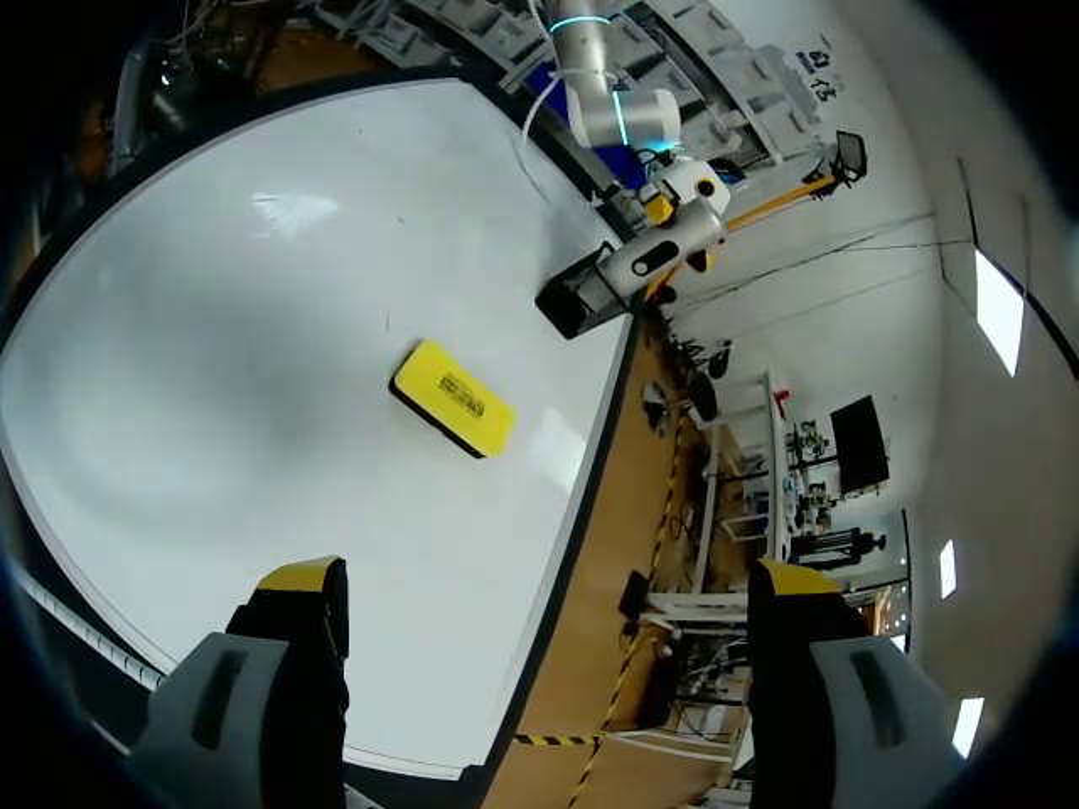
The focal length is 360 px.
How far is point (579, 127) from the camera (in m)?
0.414
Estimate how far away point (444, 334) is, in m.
0.321
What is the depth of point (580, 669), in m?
1.273
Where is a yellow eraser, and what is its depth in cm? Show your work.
Pixel: (447, 396)
Opposite edges: (406, 361), (504, 444)
Span in the image = √((504 − 406)² + (444 − 361)²) = 128 px
True span ≈ 11.0 cm
Distance from the camera = focal length × true span ÷ span in the image = 360 × 11.0 ÷ 128 = 30.9 cm
